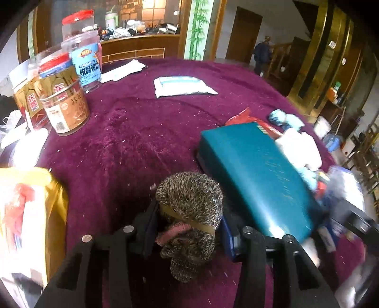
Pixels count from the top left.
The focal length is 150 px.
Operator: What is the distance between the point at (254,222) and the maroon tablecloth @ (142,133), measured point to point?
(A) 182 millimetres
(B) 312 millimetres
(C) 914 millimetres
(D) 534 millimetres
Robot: A
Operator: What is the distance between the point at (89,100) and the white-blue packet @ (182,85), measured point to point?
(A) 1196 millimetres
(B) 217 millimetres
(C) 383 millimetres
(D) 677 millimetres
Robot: B
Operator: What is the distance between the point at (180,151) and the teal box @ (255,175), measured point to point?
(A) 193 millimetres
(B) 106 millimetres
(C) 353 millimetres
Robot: B
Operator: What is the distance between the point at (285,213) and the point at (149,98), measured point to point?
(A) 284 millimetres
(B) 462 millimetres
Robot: A
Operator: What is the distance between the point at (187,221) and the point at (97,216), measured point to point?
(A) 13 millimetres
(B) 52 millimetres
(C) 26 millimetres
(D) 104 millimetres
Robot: D
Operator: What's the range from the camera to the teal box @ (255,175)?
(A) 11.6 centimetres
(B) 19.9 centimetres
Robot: A
